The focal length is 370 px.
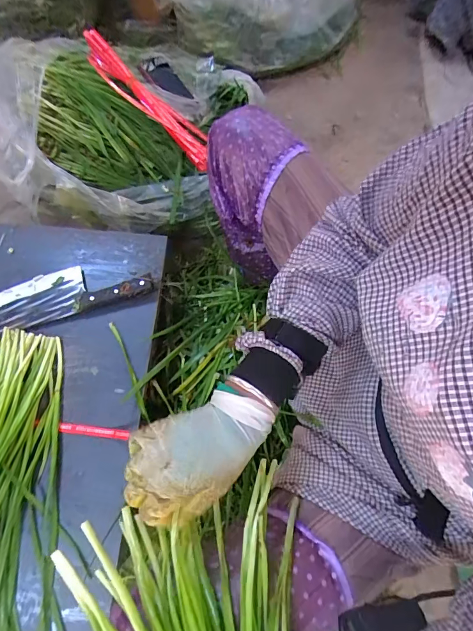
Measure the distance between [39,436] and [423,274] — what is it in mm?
527

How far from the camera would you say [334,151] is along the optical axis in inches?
47.77

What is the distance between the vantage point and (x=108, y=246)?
64.4cm

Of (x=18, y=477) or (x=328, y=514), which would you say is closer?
(x=328, y=514)

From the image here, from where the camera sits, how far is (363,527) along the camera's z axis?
1.300 feet

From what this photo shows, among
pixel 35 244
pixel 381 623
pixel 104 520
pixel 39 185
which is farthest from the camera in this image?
pixel 39 185

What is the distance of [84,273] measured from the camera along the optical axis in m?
0.636

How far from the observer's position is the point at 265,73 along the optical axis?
4.202ft

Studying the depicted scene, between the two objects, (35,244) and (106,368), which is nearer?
(106,368)

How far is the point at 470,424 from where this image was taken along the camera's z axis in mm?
222

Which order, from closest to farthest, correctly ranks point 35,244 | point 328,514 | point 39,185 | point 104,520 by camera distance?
1. point 328,514
2. point 104,520
3. point 35,244
4. point 39,185

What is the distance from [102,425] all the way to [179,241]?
58.3 centimetres

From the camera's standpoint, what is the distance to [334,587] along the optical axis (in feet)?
1.188

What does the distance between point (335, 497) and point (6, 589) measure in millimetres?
435

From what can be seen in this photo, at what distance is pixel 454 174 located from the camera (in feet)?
0.819

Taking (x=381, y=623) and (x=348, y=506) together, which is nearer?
(x=381, y=623)

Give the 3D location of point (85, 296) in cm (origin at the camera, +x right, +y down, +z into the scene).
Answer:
(-24.3, -3.0, 59.7)

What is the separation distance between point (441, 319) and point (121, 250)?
0.527 m

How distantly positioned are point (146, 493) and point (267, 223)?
393 millimetres

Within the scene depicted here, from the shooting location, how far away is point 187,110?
0.851m

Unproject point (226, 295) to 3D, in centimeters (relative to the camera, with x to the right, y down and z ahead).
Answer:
(-1.9, -3.9, 72.0)

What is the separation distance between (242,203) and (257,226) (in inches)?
1.65

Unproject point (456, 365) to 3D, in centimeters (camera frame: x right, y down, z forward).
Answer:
(13.7, 3.1, 23.1)
